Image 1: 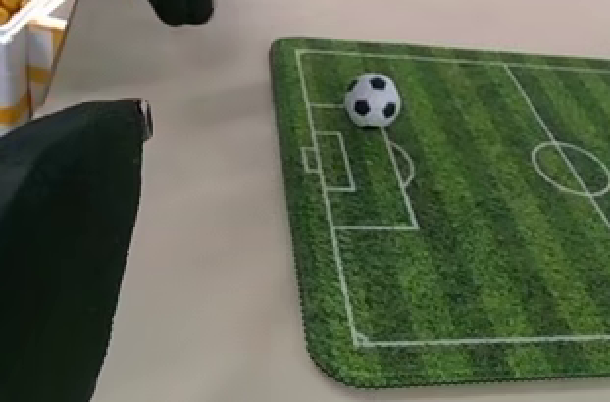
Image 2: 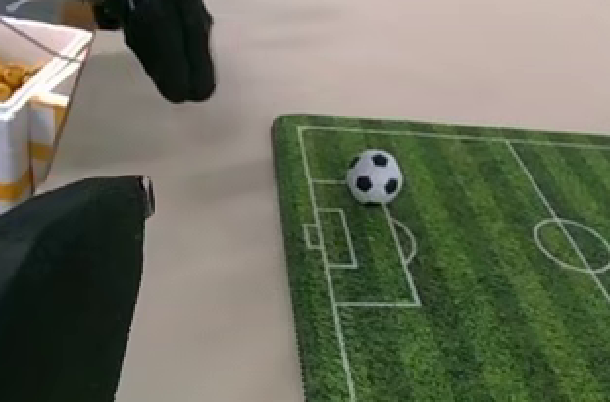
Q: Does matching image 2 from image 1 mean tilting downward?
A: no
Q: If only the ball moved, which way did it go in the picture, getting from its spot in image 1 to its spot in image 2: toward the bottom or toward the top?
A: toward the bottom
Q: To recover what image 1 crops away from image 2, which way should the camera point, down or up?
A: up
